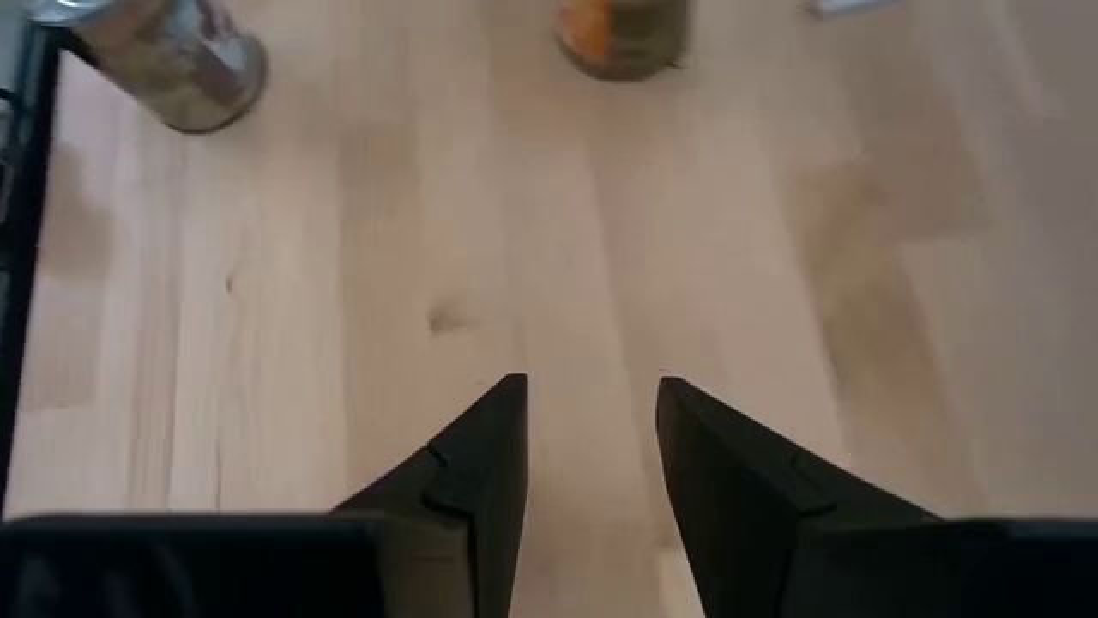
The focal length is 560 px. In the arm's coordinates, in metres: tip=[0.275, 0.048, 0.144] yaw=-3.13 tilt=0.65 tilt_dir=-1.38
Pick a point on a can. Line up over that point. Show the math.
Can: at (623, 35)
Spot straight below the gripper: (614, 441)
Offset right in the image ≈ 0.011 m
Offset up in the image ≈ 0.194 m
Image right, in the arm's axes = (cos(yaw), sin(yaw)) = (cos(-3.13), sin(-3.13)) = (-1.000, -0.012)
Image up, in the arm's axes = (-sin(yaw), cos(yaw)) = (0.012, -1.000)
Move = offset right · image right + offset up · image up = 0.011 · (-1.000, -0.012) + 0.194 · (0.012, -1.000) = (-0.009, -0.194) m
Goal = tip + move = (0.275, 0.048) + (-0.009, -0.194) = (0.266, -0.146) m
Length of the move = √((-0.009)² + (-0.194)²) = 0.194 m
Lined up before the move (within 0.02 m)? 0.194 ≥ 0.02, so no
